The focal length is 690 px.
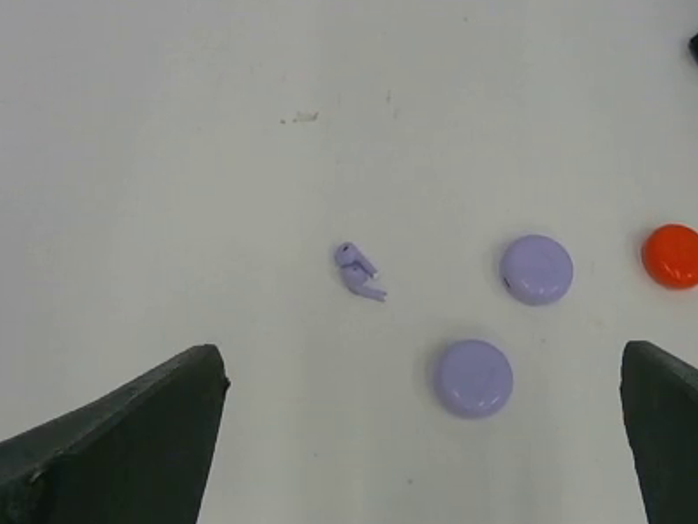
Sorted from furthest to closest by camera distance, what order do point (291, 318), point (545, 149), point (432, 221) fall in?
point (545, 149) > point (432, 221) > point (291, 318)

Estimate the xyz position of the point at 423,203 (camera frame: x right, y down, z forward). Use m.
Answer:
(0.053, -0.041, 0.486)

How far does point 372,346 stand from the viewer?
436 mm

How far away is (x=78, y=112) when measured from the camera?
19.57 inches

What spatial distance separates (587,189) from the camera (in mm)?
502

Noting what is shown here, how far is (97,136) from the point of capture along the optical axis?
48.9cm

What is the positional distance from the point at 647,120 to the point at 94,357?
0.443 m

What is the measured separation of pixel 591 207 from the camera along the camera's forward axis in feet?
1.626

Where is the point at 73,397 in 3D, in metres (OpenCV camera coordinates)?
(-0.156, 0.078, 0.410)

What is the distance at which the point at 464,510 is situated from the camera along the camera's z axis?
39.5 cm

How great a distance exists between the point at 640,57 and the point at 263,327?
0.397 metres

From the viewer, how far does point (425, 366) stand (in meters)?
0.433

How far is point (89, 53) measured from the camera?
52.1 cm

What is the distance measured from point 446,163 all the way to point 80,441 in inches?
16.98

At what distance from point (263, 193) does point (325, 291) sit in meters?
0.084

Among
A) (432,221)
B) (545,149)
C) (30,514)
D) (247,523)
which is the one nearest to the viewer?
(30,514)

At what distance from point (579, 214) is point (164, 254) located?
0.950 ft

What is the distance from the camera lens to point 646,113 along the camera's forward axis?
541 mm

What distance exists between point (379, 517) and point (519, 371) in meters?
0.127

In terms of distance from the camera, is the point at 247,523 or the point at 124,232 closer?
the point at 247,523

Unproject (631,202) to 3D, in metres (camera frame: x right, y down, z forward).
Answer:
(0.214, -0.046, 0.501)

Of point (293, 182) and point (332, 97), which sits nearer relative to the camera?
point (293, 182)

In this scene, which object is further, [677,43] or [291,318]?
[677,43]
